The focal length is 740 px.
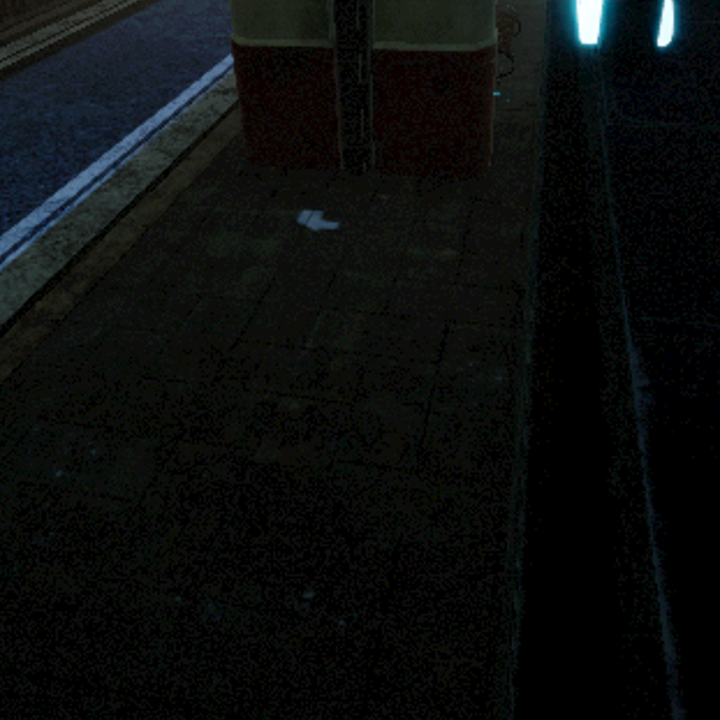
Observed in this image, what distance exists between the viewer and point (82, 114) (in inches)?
306

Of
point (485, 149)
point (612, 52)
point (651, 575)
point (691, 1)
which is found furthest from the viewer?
point (485, 149)

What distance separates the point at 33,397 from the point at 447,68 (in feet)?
12.4

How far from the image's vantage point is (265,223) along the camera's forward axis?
5.74m

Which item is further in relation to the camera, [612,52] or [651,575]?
[612,52]

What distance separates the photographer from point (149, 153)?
22.6 ft

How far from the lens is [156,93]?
26.9 ft

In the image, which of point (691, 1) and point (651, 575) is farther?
point (691, 1)

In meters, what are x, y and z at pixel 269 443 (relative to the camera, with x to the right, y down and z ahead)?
(-0.46, 0.40, 3.94)

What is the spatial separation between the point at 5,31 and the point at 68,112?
4.11 m

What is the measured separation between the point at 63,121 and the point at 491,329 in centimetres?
552

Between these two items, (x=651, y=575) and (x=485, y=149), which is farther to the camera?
(x=485, y=149)

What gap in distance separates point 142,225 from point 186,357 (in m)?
1.77

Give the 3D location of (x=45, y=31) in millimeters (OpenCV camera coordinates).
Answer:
(-4704, -4933, 10588)

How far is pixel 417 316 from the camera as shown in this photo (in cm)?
472

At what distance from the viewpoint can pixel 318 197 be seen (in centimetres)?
604

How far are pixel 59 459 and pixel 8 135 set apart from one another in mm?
4909

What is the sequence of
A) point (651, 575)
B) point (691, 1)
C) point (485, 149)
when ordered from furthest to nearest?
point (485, 149), point (691, 1), point (651, 575)

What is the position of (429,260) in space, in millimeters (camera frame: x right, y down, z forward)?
(499, -731, 5224)

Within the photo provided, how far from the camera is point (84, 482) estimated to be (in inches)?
149

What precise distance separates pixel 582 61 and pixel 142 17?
9943 millimetres

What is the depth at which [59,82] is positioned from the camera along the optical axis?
8673 millimetres

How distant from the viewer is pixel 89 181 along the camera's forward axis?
6.46 metres
